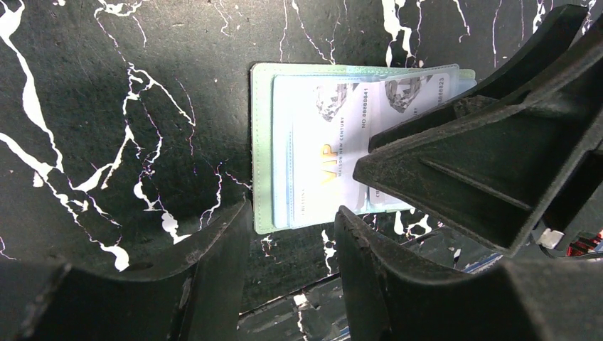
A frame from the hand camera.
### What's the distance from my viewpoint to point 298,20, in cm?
Its depth is about 16.7 cm.

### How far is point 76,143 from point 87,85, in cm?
About 2.9 cm apart.

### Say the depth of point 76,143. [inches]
5.9 in.

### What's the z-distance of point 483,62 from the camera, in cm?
About 22.5 cm from the camera.

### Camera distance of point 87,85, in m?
Looks like 0.143 m.

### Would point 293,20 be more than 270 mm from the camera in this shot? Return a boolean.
False

